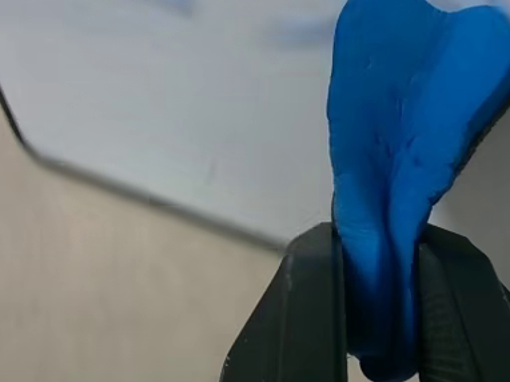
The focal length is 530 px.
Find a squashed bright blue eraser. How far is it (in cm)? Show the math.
Pixel: (425, 76)
Edge pixels: (358, 356), (440, 9)
Span in the image = √((440 - 358)² + (356 - 9)²) = 357 px
Real span ≈ 6.2 cm
Distance = focal length × real span / span in the image = 530 × 6.2 / 357 = 9.2 cm
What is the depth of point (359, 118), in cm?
9.5
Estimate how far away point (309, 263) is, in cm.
7.8
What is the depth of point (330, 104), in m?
0.096
